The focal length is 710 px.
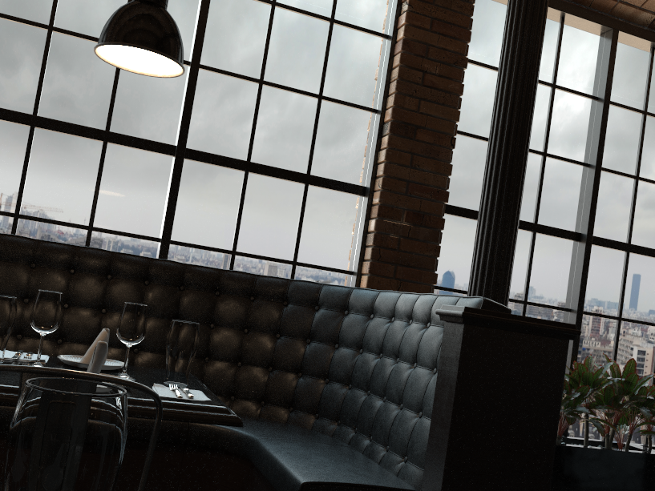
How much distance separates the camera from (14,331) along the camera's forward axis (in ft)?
11.0

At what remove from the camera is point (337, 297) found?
3.56m

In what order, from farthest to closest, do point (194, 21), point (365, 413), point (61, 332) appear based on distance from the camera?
point (194, 21), point (61, 332), point (365, 413)

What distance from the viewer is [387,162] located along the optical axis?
449 cm

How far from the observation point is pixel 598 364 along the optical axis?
4903 mm

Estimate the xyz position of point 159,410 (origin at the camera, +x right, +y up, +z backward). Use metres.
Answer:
(-0.41, -0.40, -1.73)

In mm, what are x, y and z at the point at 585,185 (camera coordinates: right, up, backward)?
(1893, 440, -5195)

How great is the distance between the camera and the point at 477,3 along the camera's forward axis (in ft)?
16.3

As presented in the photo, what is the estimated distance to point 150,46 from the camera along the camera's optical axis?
7.30ft

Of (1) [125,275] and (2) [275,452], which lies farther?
(1) [125,275]

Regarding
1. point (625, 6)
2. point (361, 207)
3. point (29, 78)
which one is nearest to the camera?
point (29, 78)

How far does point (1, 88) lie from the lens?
3970 millimetres

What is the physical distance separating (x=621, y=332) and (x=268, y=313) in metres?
2.97

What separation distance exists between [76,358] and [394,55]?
2.97m

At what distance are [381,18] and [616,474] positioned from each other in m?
3.33

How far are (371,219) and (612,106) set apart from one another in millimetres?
2174

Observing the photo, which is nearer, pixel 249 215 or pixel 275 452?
pixel 275 452

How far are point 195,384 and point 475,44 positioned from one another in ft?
11.4

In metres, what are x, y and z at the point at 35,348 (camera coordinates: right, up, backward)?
(-1.37, -0.48, -3.36)

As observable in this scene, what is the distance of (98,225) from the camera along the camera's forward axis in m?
4.10

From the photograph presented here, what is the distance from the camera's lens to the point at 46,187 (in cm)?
402

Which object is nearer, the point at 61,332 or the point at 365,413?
the point at 365,413

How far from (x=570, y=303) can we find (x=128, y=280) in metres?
3.17
